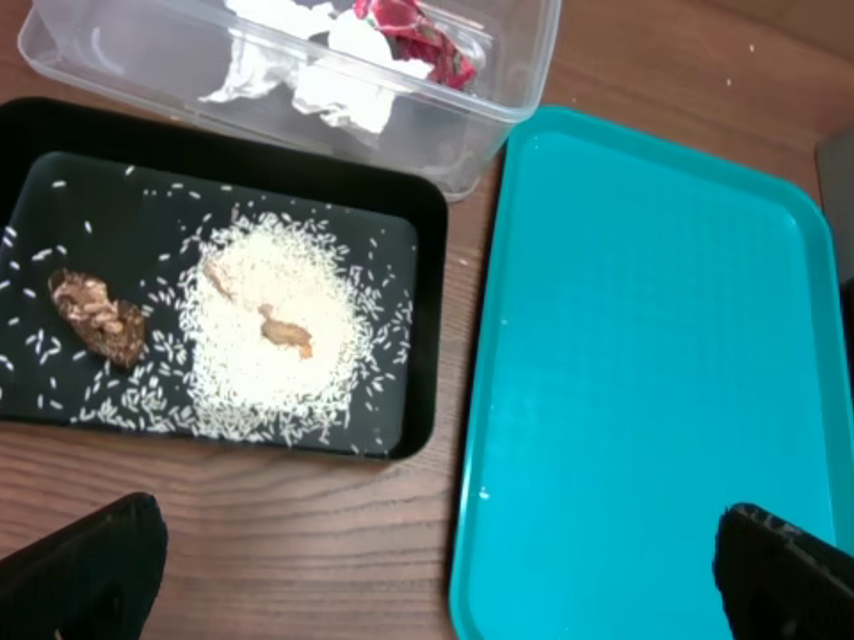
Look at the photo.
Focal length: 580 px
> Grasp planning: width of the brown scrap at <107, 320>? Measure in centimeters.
2.5 cm
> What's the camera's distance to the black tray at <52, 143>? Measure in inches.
13.8 in
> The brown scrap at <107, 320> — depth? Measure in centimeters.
31.1 cm
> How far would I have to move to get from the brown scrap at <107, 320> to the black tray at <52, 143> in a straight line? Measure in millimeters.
130 mm
